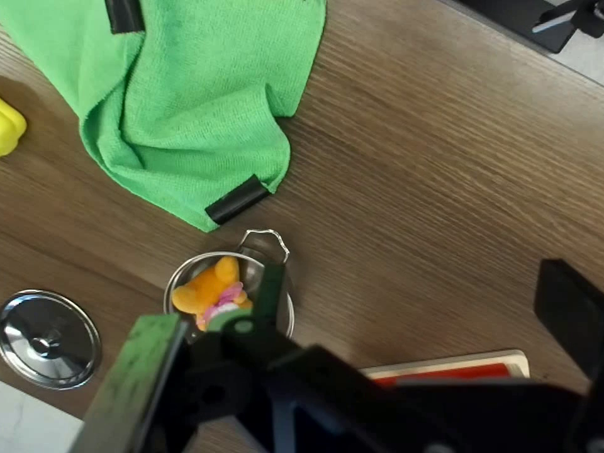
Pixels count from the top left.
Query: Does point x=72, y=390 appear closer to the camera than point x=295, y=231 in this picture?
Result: no
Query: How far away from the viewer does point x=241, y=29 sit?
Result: Depth: 12.7 inches.
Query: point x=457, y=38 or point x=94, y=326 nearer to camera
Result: The closer one is point x=457, y=38.
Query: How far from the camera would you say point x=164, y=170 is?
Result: 14.1 inches from the camera.
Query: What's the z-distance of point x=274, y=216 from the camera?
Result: Its depth is about 14.1 inches.
